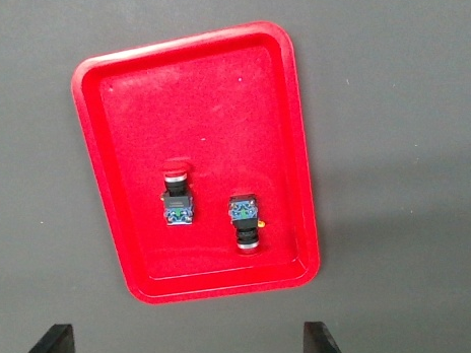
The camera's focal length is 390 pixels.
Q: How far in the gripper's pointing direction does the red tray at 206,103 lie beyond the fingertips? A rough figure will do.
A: 34 centimetres more.
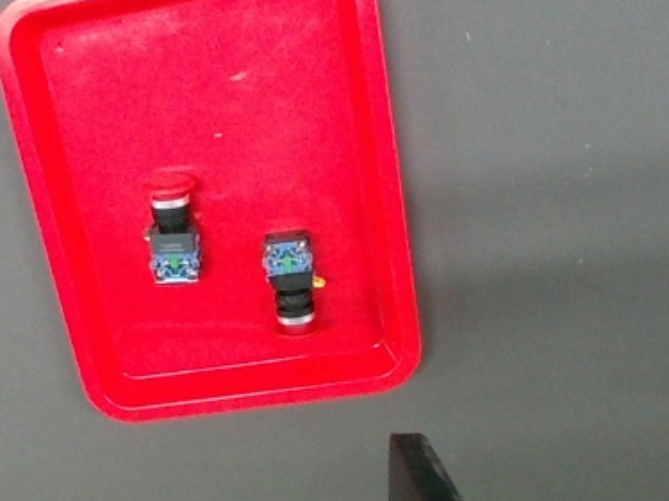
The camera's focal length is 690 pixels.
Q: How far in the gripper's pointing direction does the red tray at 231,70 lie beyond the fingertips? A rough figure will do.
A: 34 centimetres more.
